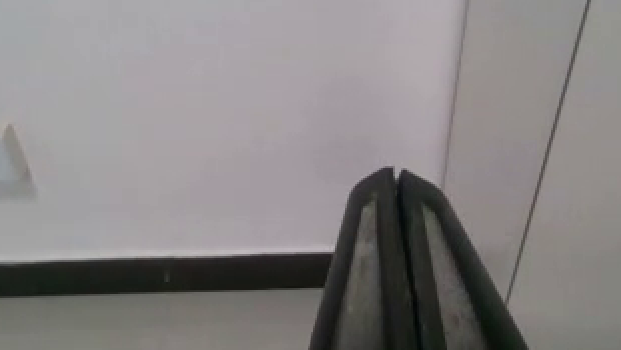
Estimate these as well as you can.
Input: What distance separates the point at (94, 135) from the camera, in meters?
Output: I'd say 0.701m.
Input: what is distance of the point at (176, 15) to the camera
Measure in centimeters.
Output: Roughly 62.5cm from the viewpoint.
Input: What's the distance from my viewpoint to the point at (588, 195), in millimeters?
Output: About 460mm.
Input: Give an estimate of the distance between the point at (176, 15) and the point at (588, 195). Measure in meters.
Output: ~0.399m
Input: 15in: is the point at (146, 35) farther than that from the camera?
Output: yep
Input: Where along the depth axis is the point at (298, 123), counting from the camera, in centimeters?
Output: The camera is 70.0cm from the point at (298, 123).
